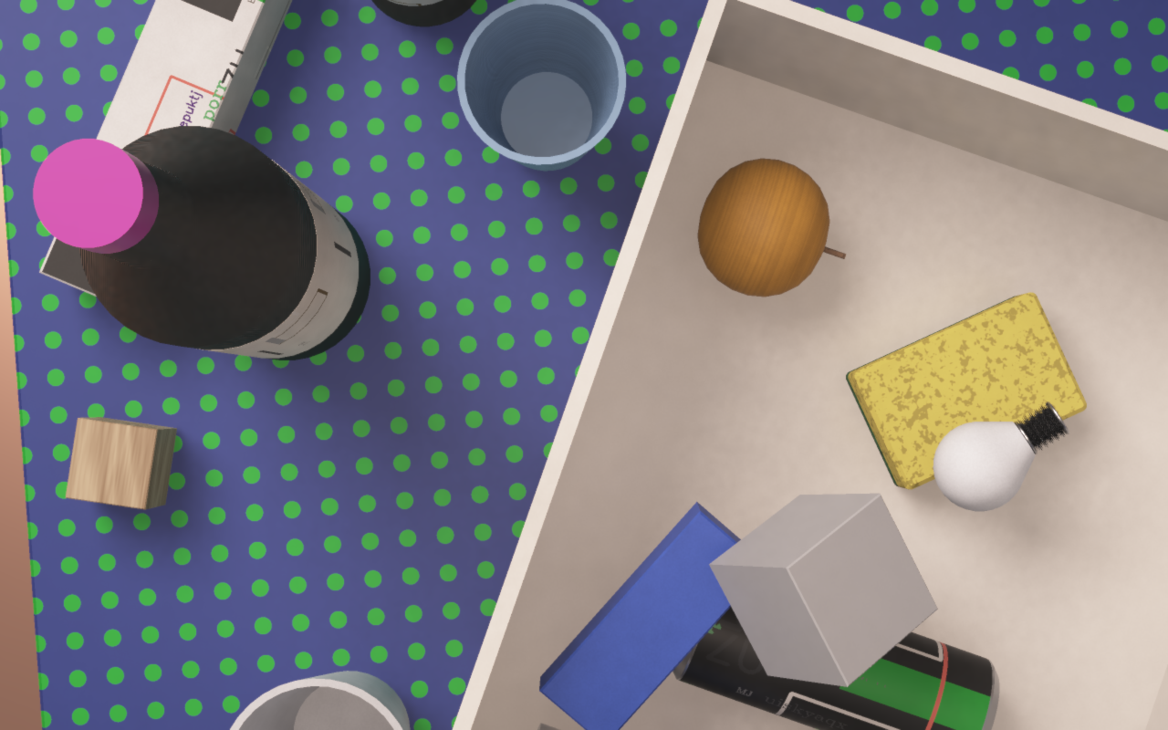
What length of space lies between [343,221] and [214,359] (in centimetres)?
9.7

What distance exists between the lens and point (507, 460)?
74.9 cm

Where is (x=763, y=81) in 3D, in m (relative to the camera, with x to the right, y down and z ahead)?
(0.082, -0.129, 0.750)

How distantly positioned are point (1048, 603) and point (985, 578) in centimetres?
3.0

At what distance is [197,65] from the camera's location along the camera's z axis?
711 mm

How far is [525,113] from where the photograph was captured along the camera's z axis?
74.9 centimetres

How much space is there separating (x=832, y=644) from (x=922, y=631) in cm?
14.1

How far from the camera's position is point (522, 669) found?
74.4cm

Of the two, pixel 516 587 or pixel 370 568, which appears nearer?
pixel 516 587

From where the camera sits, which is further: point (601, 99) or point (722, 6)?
point (601, 99)

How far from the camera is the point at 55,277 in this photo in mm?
709

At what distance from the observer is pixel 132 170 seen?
450 mm

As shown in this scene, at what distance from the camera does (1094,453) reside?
74.6 cm

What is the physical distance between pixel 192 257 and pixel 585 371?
17.1 cm

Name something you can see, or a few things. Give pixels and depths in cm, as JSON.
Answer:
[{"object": "cup", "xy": [541, 82], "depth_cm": 74.9}]

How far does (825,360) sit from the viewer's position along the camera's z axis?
747 millimetres

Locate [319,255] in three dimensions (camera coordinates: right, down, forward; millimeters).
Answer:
(-97, -40, 607)
